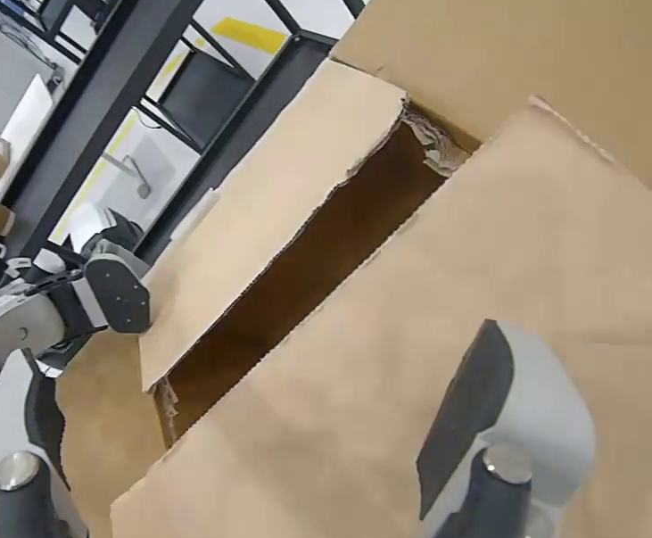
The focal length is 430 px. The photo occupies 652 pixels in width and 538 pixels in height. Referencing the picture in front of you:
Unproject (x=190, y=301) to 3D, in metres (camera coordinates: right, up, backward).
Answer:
(-0.090, -0.022, -0.273)

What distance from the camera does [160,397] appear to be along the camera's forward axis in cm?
27.1

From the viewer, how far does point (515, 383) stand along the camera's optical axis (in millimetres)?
83

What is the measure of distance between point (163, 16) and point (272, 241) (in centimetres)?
53.5

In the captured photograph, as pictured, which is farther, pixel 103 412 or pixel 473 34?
pixel 103 412

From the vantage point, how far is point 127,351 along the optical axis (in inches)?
12.32

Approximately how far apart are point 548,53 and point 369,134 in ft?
0.28

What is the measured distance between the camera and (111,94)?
2.046 feet

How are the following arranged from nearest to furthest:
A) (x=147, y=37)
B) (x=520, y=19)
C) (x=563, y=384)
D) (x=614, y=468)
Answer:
1. (x=563, y=384)
2. (x=614, y=468)
3. (x=520, y=19)
4. (x=147, y=37)

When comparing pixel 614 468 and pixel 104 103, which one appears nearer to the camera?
pixel 614 468

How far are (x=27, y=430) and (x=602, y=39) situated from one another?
0.23 meters

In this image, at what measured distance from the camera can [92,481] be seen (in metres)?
0.27

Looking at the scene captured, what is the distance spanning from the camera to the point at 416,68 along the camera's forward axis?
0.25 meters

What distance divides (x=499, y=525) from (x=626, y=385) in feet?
0.29

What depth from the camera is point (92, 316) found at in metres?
0.28

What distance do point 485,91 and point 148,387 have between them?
9.92 inches

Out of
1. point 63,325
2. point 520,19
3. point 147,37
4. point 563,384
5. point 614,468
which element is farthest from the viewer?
point 147,37

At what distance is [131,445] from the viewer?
0.26 meters

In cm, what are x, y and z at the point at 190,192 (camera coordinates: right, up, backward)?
(-33.3, 17.9, -102.0)

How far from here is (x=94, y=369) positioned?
1.064 ft

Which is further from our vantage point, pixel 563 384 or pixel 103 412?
pixel 103 412

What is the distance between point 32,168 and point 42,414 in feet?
2.89

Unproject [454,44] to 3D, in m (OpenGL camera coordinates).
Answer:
(0.064, 0.113, -0.233)
